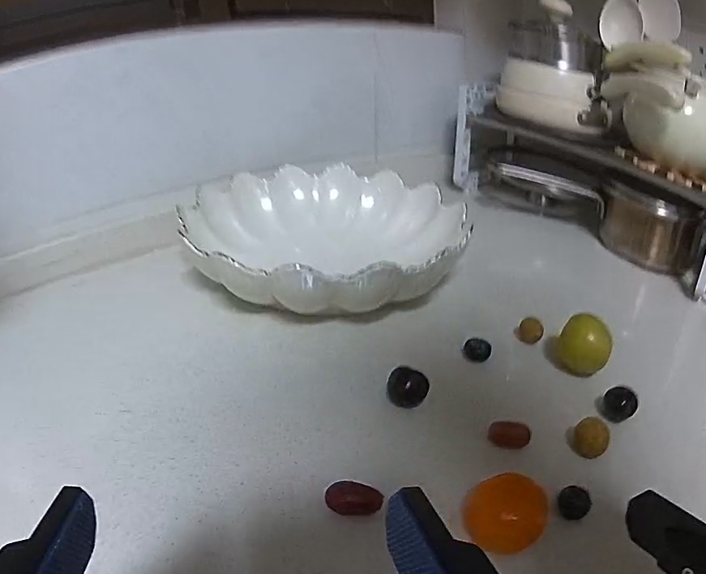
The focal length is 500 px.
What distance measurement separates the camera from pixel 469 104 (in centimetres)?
68.3

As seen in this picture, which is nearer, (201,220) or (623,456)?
(623,456)

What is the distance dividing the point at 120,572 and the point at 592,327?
367mm

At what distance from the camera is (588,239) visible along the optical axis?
64.7 cm

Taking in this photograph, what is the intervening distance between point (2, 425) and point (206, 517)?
18.3 cm

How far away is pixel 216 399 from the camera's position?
33.4 centimetres

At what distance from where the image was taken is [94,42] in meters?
0.44

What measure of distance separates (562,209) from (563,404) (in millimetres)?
480

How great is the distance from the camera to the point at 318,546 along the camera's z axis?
238 mm

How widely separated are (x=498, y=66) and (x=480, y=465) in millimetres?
718

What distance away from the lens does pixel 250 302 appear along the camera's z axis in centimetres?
42.0

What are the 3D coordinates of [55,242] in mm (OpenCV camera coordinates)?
(-320, -59, 477)

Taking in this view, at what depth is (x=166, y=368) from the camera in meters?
0.36

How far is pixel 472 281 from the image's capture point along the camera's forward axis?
19.97 inches

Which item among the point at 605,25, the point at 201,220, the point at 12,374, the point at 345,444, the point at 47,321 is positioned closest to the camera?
the point at 345,444

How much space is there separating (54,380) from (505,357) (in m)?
0.37

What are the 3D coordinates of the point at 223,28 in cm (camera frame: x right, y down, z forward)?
(-13.1, -30.4, 51.0)

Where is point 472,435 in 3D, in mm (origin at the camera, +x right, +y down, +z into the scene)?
(83, 95, 318)

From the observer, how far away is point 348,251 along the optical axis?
535 millimetres

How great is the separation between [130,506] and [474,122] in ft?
2.12

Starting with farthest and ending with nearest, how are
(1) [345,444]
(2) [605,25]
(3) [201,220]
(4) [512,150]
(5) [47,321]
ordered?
1. (4) [512,150]
2. (2) [605,25]
3. (3) [201,220]
4. (5) [47,321]
5. (1) [345,444]

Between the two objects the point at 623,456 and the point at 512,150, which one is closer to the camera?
the point at 623,456

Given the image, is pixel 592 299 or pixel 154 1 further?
pixel 154 1
